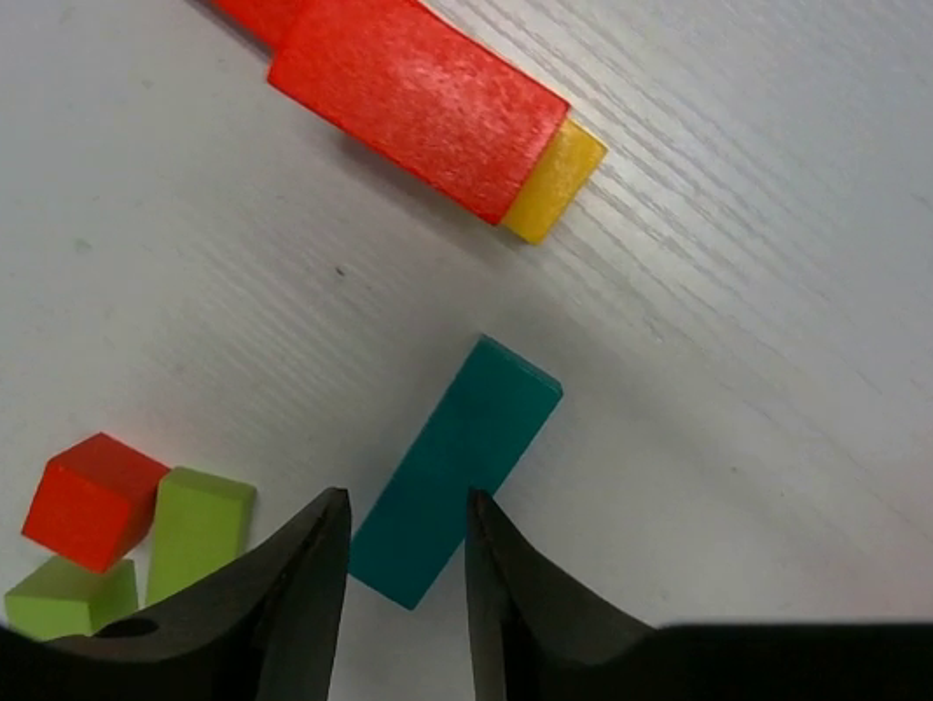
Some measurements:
**Question:** Reading the image from left to right, which do you come to first, the teal bar or the red cube at (91,511)?
a) the teal bar
b) the red cube
**Answer:** b

**Question:** If things can only be pushed rightward in the camera's view, which of the teal bar or the red cube at (91,511) should be pushed to widen the gap between them?
a) the teal bar
b) the red cube
**Answer:** a

**Question:** If fog creeps into the image from the top edge, which of the teal bar or the red cube at (91,511) is swallowed first?
a) the red cube
b) the teal bar
**Answer:** b

